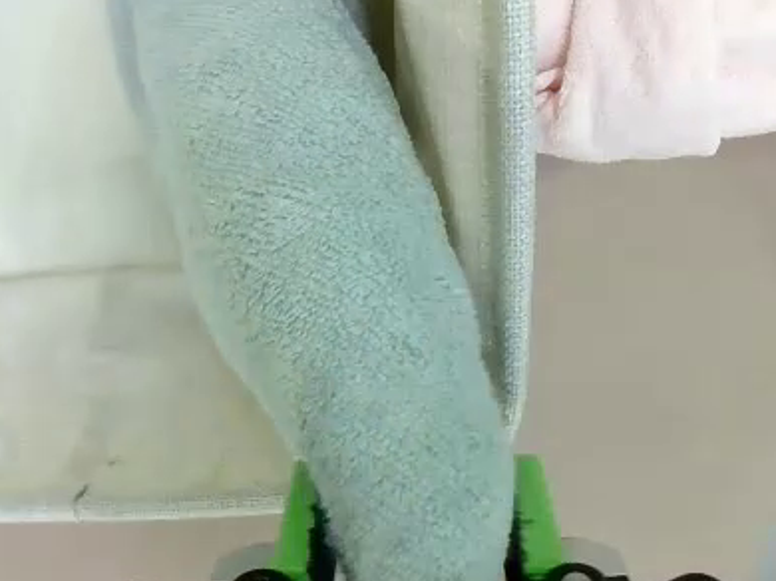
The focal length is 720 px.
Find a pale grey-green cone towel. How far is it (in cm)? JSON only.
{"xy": [325, 277], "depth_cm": 12.8}
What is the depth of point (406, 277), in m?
0.13
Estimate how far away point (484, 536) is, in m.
0.12
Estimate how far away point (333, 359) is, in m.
0.12
